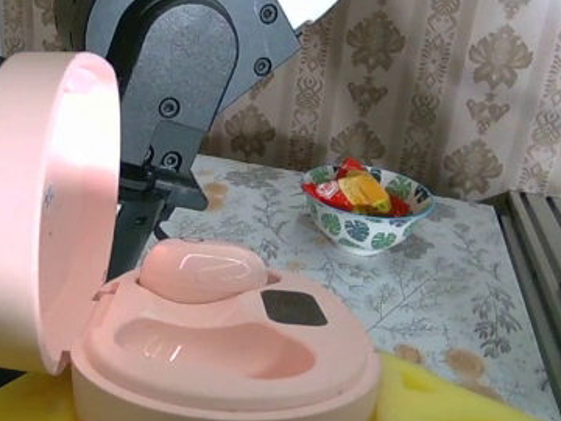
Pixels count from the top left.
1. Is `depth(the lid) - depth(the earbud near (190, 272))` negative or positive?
negative
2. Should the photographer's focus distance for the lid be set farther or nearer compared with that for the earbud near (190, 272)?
nearer
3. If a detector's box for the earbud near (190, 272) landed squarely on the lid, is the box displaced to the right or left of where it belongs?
left
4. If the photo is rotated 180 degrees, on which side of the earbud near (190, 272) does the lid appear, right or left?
right
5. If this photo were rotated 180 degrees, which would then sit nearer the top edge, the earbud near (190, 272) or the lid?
the earbud
